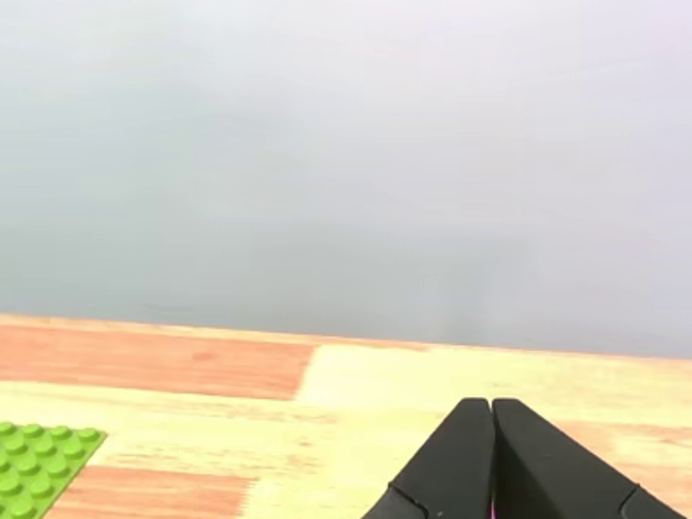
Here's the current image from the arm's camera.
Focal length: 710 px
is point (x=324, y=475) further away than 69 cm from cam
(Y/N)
N
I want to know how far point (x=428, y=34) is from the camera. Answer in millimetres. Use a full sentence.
In this image, the depth of point (x=428, y=34) is roughly 936 mm.
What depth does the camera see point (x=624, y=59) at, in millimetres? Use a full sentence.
The camera is separated from point (x=624, y=59) by 899 mm.
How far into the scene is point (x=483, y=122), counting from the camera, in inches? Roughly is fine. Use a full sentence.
In camera coordinates, point (x=483, y=122) has a depth of 38 in.
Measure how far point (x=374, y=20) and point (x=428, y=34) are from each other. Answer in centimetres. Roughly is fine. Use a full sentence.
Measured point to point, point (x=374, y=20) and point (x=428, y=34) are 7 cm apart.
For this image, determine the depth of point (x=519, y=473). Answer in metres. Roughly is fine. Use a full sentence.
The range from the camera to point (x=519, y=473) is 0.08 m.
